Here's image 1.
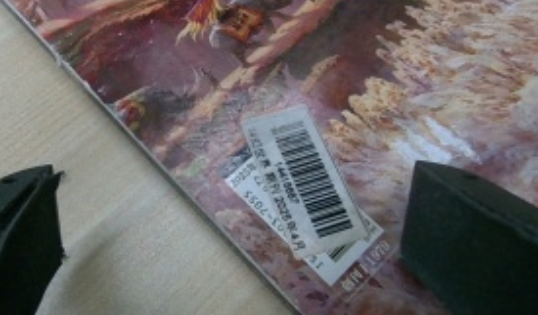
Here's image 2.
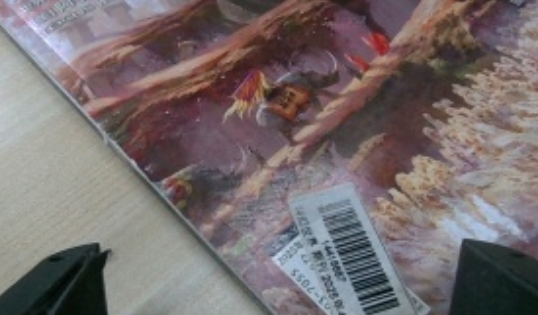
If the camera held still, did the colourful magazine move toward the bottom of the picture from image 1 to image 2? Yes
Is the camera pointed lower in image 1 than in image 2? Yes
